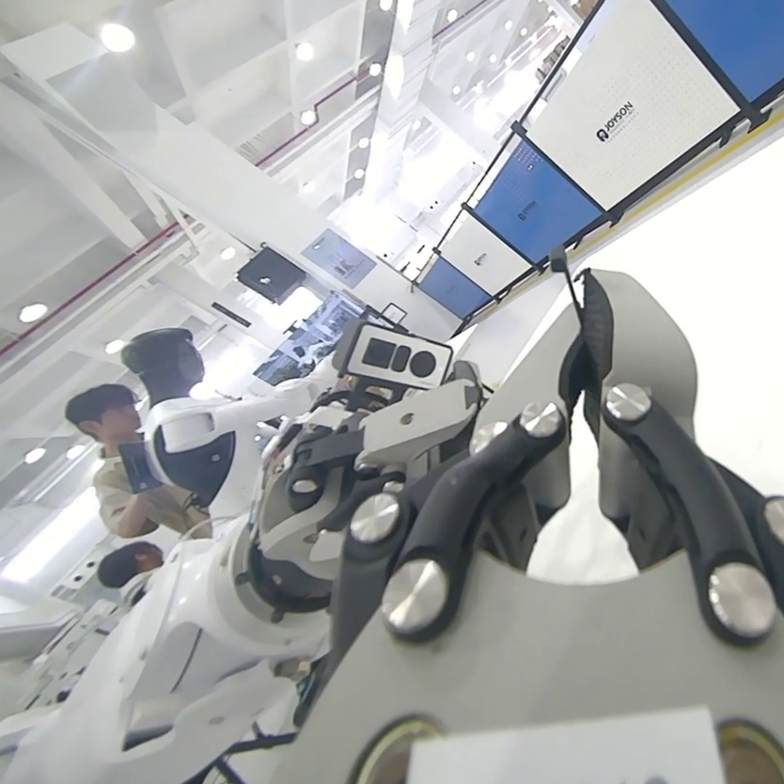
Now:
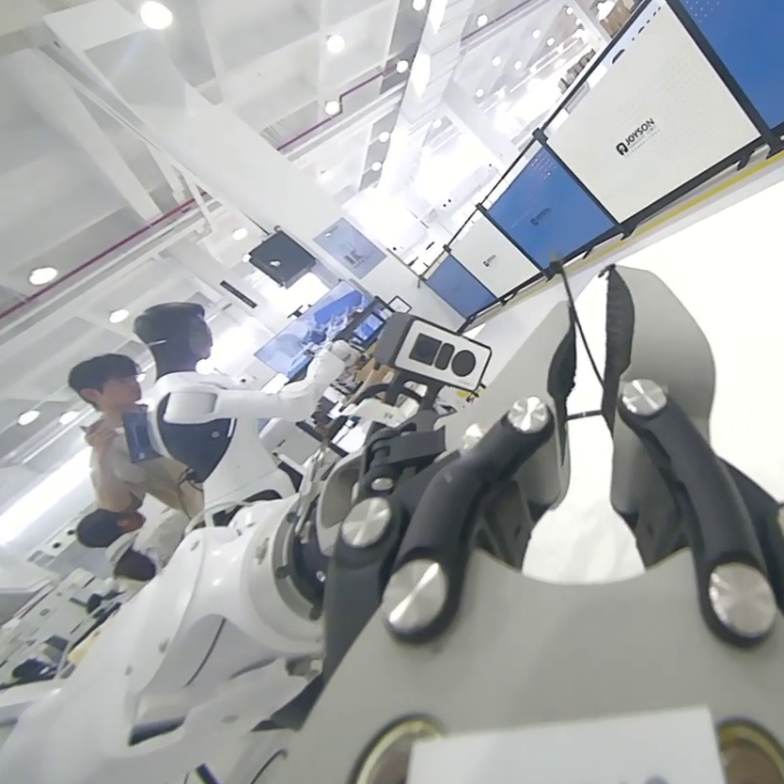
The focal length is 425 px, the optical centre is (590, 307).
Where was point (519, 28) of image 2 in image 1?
[490, 20]
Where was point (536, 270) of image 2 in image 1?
[527, 265]
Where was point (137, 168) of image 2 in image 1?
[116, 196]
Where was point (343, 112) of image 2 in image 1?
[320, 121]
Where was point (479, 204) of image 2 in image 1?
[465, 203]
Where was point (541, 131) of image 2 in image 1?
[520, 123]
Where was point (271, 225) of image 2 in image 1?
[256, 242]
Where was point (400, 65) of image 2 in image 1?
[373, 68]
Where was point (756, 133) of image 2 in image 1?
[735, 107]
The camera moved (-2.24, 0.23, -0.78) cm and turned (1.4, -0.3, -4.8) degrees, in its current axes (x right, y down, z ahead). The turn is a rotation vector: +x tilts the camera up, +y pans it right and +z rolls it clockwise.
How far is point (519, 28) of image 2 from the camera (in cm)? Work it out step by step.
Same point in image 1: (490, 20)
Lens distortion: small
Without the rotation = (490, 20) rotated by (-1.4, 0.3, 4.8) degrees = (517, 28)
Disparity in x = 517 - 519 = -2 px, too small to triangulate
Depth: about 681.9 cm
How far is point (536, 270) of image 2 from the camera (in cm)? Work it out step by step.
Same point in image 1: (527, 265)
Lens distortion: small
Without the rotation = (527, 265) rotated by (-1.4, 0.3, 4.8) degrees = (533, 270)
Disparity in x = 533 - 536 = -3 px, too small to triangulate
Depth: about 418.0 cm
